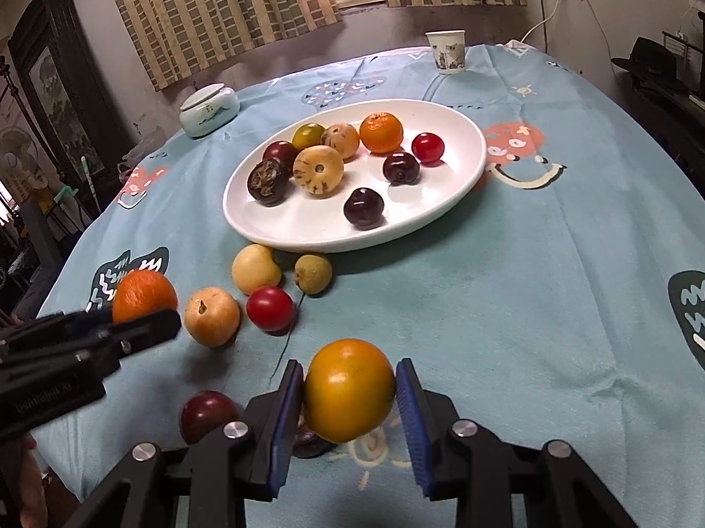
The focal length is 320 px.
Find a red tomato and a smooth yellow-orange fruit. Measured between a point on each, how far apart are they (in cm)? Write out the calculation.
Red tomato: pixel (271, 307), depth: about 20.3 cm
Smooth yellow-orange fruit: pixel (350, 394), depth: about 10.7 cm
Offset in the image plane: about 5.7 cm
Depth offset = 20.3 - 10.7 = 9.6 cm
Straight-line distance = sqrt(offset in the image plane^2 + depth offset^2) = sqrt(5.7^2 + 9.6^2) = 11.2 cm
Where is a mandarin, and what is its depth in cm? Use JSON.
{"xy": [142, 294], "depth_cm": 14.8}
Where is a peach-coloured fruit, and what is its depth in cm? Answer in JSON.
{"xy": [210, 323], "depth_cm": 20.8}
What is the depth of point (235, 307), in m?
0.222
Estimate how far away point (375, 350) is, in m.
0.120
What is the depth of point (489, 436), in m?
0.071
